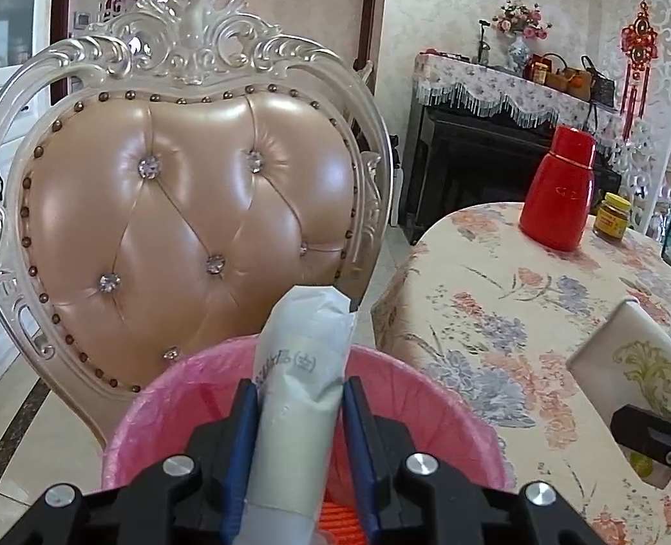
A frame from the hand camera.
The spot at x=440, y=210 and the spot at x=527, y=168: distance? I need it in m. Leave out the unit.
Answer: 0.65
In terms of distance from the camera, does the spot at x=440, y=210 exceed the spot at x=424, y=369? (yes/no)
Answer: yes
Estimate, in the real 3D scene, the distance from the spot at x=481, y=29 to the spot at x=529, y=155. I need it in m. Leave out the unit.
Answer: 0.96
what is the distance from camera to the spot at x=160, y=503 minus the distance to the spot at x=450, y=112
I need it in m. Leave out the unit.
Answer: -2.21
